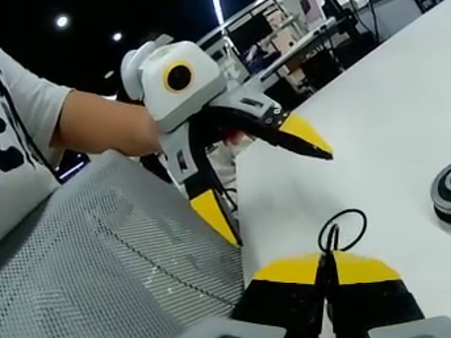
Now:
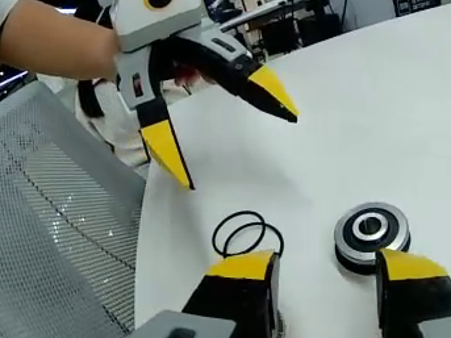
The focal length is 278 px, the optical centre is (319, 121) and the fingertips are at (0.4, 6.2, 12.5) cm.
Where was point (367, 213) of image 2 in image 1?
out of view
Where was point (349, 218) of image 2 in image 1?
[441, 178]
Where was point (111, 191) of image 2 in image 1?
[203, 240]
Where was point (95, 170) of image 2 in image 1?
[183, 223]
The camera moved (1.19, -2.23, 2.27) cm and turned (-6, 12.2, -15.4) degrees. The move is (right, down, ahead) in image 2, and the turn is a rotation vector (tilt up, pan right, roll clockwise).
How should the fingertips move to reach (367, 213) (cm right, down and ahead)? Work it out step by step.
In image 1: out of view, so can't triangulate
Estimated depth ≈ 15.2 cm
Right of the camera ≈ 2.8 cm
Down from the camera ≈ 5.3 cm
Offset = (right, down, depth) - fingertips = (2.8, 5.3, 15.2) - (0.4, 6.2, 12.5) = (2.4, -0.9, 2.7) cm
Between the fingers? no
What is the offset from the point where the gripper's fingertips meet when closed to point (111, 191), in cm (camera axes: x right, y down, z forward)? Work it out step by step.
In image 1: (203, 240)
Lens distortion: too large to triangulate
Estimated depth ≈ 23.2 cm
Right of the camera ≈ -22.5 cm
Down from the camera ≈ 7.6 cm
Offset = (right, down, depth) - fingertips = (-22.5, 7.6, 23.2) - (0.4, 6.2, 12.5) = (-22.9, 1.4, 10.7) cm
Between the fingers? no
